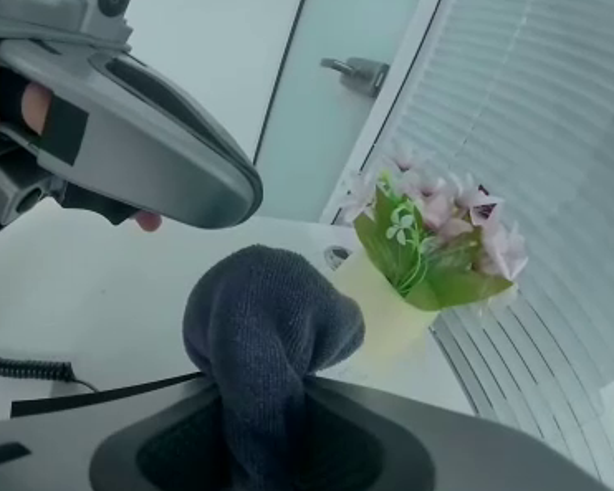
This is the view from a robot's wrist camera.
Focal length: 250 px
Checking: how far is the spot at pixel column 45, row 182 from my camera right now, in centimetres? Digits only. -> 8.3
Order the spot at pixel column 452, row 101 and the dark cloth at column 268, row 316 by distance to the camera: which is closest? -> dark cloth at column 268, row 316
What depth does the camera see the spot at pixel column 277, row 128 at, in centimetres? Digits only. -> 111.0
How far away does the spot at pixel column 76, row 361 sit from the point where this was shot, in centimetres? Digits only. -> 13.8
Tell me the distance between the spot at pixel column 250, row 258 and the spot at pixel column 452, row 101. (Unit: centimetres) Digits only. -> 43.5
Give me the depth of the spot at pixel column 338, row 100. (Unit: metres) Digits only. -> 0.643
